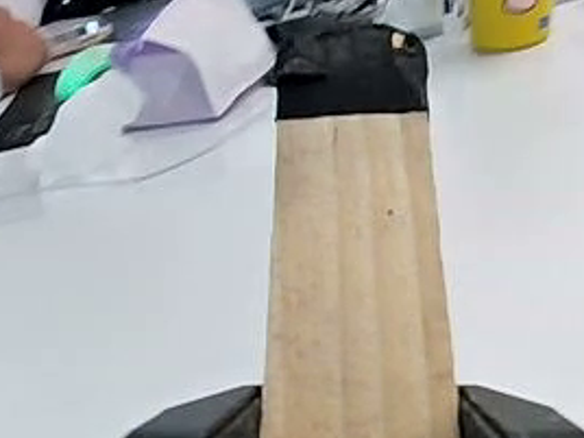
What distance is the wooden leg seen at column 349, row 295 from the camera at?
10.6 cm.
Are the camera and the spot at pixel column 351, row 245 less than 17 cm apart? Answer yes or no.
Yes.
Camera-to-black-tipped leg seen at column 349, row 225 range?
11.6 cm.
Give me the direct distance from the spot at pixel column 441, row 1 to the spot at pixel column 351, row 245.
56.6 cm.
